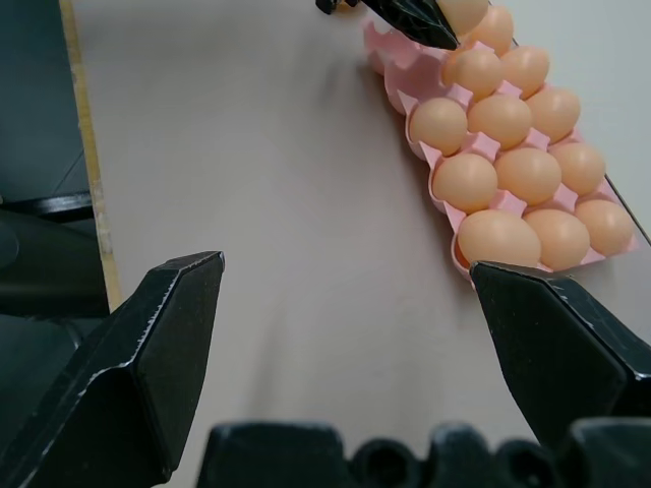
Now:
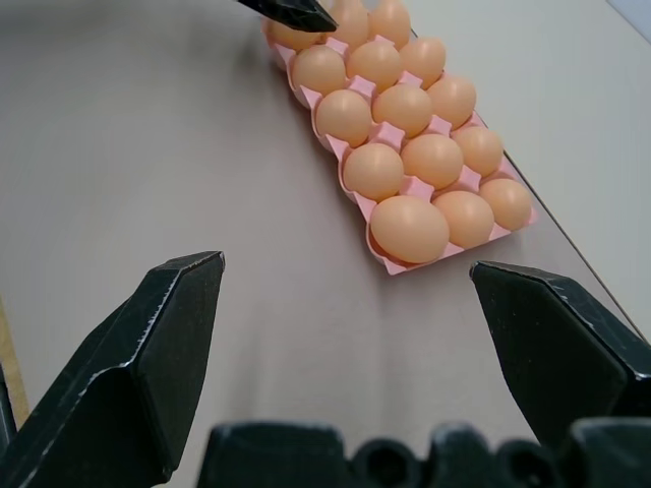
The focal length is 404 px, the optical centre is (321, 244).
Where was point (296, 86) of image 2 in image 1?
[392, 91]
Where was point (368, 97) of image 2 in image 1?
[465, 105]
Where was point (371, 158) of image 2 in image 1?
[464, 168]
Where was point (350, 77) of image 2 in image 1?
[447, 84]
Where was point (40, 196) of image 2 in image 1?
[152, 182]
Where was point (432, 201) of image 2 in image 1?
[524, 218]
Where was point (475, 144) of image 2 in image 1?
[574, 161]
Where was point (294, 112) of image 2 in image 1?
[386, 116]
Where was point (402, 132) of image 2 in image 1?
[497, 144]
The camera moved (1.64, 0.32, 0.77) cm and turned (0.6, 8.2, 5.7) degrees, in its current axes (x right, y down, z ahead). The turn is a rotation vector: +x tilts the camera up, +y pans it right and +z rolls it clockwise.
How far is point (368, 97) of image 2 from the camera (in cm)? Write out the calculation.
In image 1: (465, 105)
Lens distortion: small
With the camera's turn undone = (465, 105) rotated by (-0.6, -8.2, -5.7) degrees = (389, 104)
Parallax in x = 389 − 368 = 21 px
Pixels from centre = 389 − 321 = 68 px
Depth = (focal length × move right − pixels from centre × move ahead) ÷ parallax = (404 × 1.64 − 68 × 0.77) ÷ 21 = (662.56 − 52.36) ÷ 21 = 610.2 ÷ 21 = 29.1 cm
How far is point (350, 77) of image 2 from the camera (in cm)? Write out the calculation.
In image 1: (447, 84)
Lens distortion: small
With the camera's turn undone = (447, 84) rotated by (-0.6, -8.2, -5.7) degrees = (370, 85)
Parallax in x = 370 − 350 = 20 px
Pixels from centre = 370 − 321 = 49 px
Depth = (focal length × move right − pixels from centre × move ahead) ÷ parallax = (404 × 1.64 − 49 × 0.77) ÷ 20 = (662.56 − 37.73) ÷ 20 = 624.83 ÷ 20 = 31.2 cm
